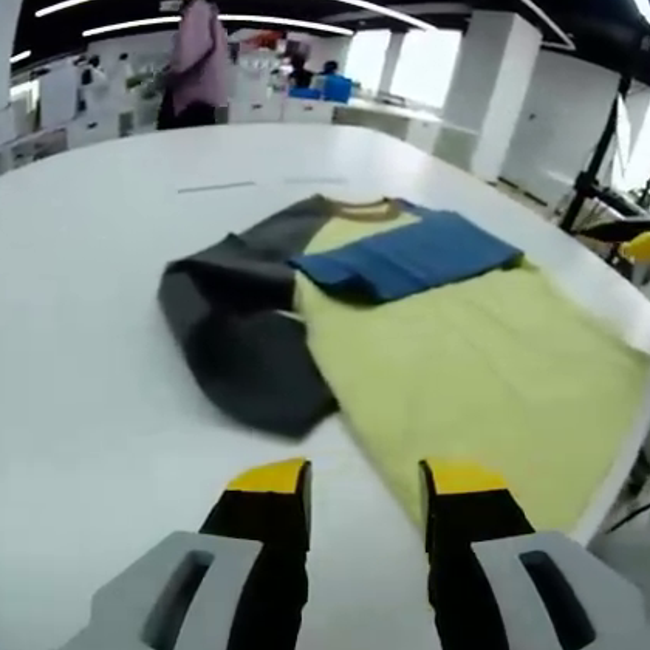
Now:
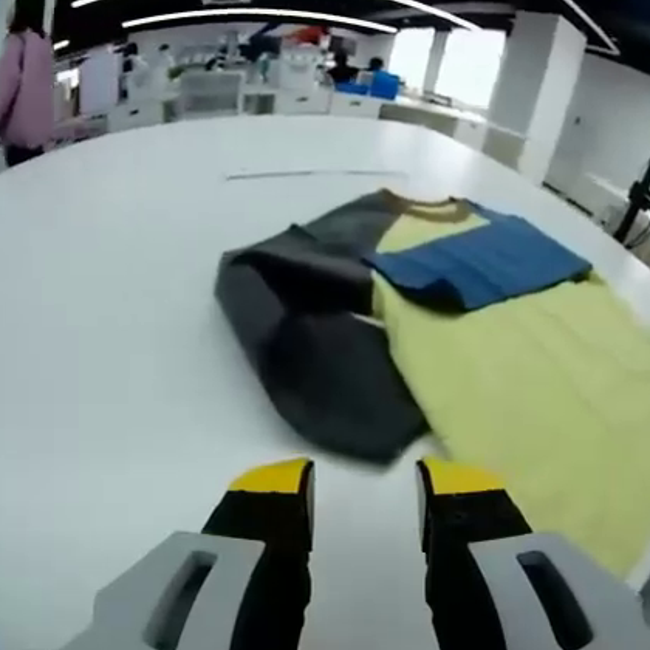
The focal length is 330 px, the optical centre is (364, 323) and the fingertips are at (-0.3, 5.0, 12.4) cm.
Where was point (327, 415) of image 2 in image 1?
[248, 398]
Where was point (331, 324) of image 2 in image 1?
[254, 320]
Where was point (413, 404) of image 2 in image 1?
[325, 387]
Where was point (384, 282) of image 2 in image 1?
[306, 280]
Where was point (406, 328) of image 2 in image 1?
[322, 321]
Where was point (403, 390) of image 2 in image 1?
[316, 375]
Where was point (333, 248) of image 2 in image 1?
[263, 253]
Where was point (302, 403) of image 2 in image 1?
[227, 388]
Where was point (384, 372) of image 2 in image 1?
[300, 359]
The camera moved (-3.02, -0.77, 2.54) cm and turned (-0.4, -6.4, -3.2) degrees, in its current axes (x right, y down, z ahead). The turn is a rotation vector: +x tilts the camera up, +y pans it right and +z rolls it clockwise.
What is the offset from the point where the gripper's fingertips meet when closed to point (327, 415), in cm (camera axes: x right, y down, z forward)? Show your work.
In image 1: (248, 398)
Lens distortion: too large to triangulate
Depth by eye ≈ 15.6 cm
Right of the camera ≈ -1.8 cm
Down from the camera ≈ 4.5 cm
From the fingertips = (right, down, depth) − fingertips = (-1.8, 4.5, 15.6) − (-0.3, 5.0, 12.4) = (-1.5, -0.5, 3.2) cm
Is that point where the fingertips would close? no
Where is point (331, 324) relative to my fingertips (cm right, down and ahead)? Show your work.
In image 1: (254, 320)
Lens distortion: too large to triangulate
Depth by eye ≈ 20.6 cm
Right of the camera = (x − centre x) × depth ÷ focal length = (331 − 364) × 20.6 ÷ 330 = -2.1 cm
Down from the camera = (y − centre y) × depth ÷ focal length = (324 − 323) × 20.6 ÷ 330 = 0.1 cm
From the fingertips = (right, down, depth) − fingertips = (-2.1, 0.1, 20.6) − (-0.3, 5.0, 12.4) = (-1.8, -4.9, 8.2) cm
Is that point where the fingertips would close? no
